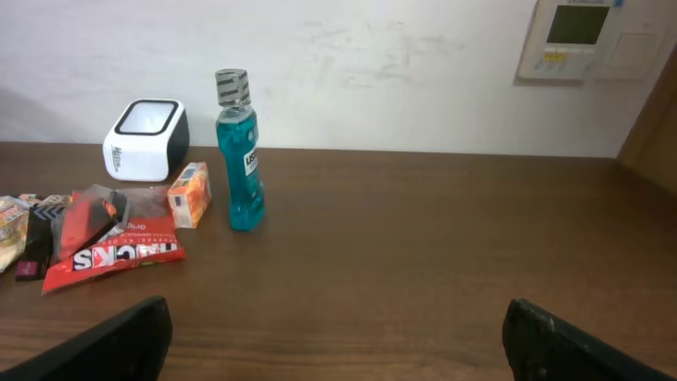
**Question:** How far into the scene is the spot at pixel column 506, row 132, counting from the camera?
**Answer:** 632mm.

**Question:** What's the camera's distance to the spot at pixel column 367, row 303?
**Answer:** Close to 318mm.

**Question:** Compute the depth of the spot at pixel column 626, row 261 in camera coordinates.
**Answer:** 386mm or so.

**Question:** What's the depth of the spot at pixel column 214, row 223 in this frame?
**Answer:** I'd say 414mm.

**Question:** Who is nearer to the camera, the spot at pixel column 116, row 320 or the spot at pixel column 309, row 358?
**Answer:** The spot at pixel column 116, row 320 is nearer.

